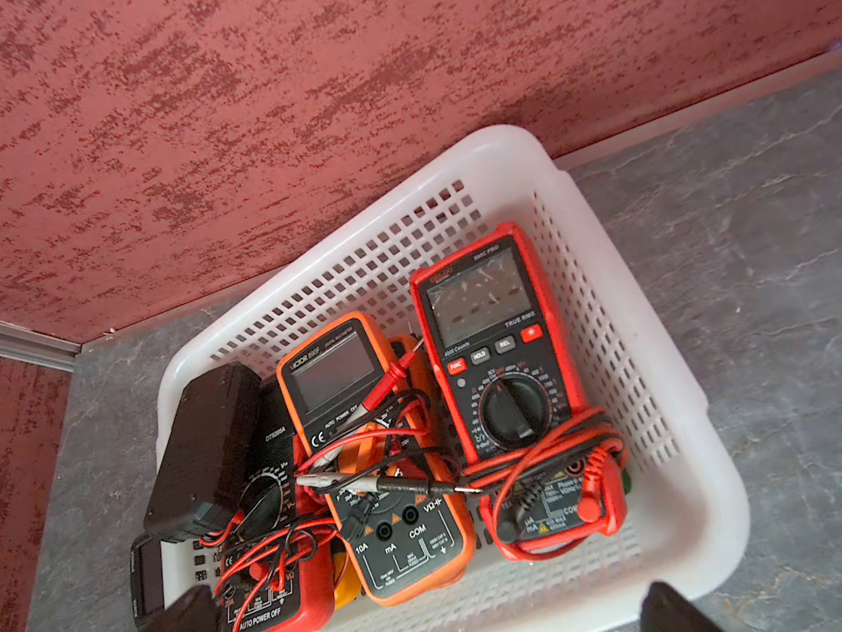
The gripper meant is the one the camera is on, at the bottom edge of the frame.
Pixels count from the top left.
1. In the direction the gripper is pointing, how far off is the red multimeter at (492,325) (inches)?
7.0 inches
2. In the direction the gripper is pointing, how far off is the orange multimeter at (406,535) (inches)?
5.1 inches
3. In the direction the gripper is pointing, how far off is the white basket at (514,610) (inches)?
3.2 inches
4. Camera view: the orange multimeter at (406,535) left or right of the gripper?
Left
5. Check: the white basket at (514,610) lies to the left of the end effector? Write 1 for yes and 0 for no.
0
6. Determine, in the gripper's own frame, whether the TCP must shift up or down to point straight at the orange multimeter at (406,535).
Down
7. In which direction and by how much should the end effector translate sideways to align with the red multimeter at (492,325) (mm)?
Right by 39 millimetres
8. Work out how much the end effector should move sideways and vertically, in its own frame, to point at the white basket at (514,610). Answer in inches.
Right by 1.8 inches; down by 4.4 inches
